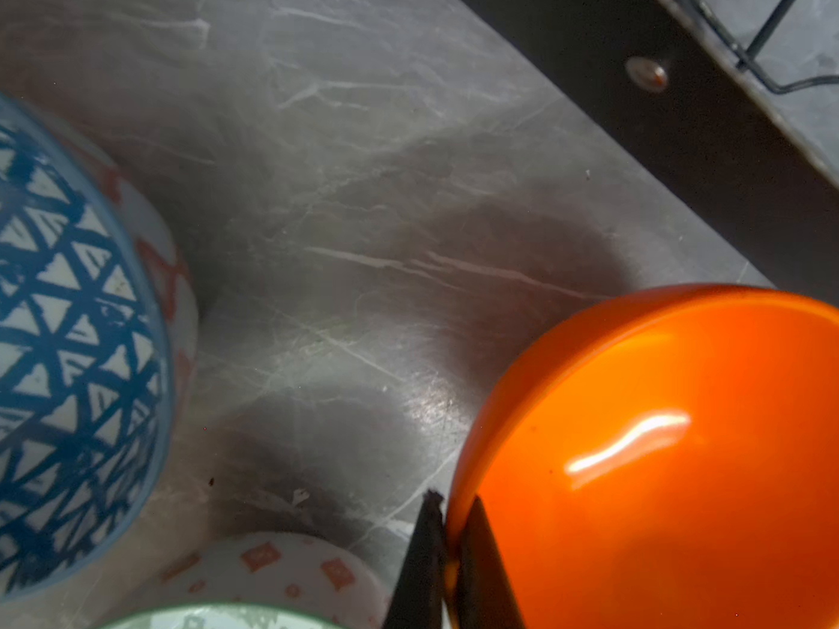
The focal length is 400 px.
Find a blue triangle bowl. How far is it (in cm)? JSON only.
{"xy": [3, 340], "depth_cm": 12.3}
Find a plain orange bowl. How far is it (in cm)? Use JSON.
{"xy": [701, 464], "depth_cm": 12.6}
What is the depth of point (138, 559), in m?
0.159
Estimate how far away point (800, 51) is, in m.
0.130
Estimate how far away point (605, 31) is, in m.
0.070
